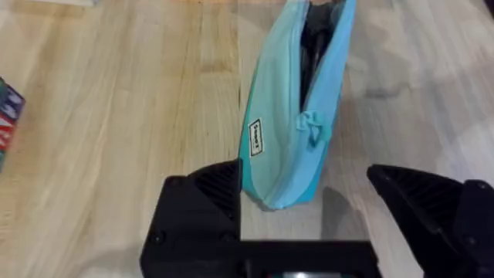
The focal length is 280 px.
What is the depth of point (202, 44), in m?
0.347
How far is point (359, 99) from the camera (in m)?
0.332
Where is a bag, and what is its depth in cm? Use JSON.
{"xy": [296, 88], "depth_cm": 21.7}
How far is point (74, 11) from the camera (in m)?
0.350
